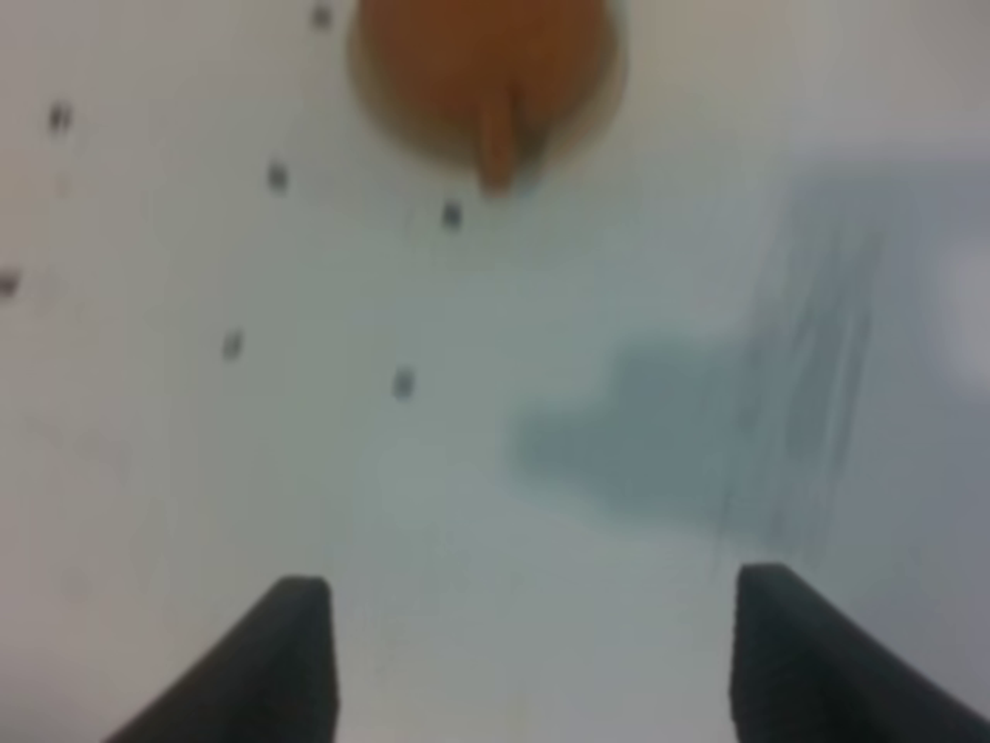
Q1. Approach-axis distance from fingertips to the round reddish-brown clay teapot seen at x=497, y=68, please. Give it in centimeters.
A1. 24.2

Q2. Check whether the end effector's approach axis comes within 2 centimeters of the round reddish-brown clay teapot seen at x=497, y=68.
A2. Nope

